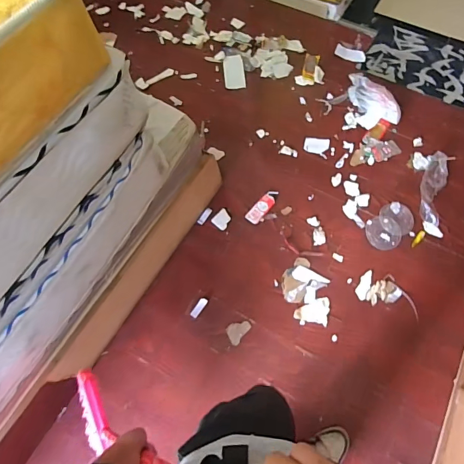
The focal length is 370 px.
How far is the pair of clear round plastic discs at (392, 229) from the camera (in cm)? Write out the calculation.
Opposite edges: (370, 245), (409, 209)
True span: about 21.0 cm
Span in the image = sqrt((409 - 370)^2 + (245 - 209)^2) = 53 px
Distance from the camera = focal length * true span / span in the image = 370 * 21.0 / 53 = 146.6 cm
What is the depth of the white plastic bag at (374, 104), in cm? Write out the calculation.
Opposite edges: (367, 77), (367, 129)
True span: about 24.6 cm
Span in the image = 129 - 77 = 52 px
Distance from the camera = focal length * true span / span in the image = 370 * 24.6 / 52 = 175.0 cm
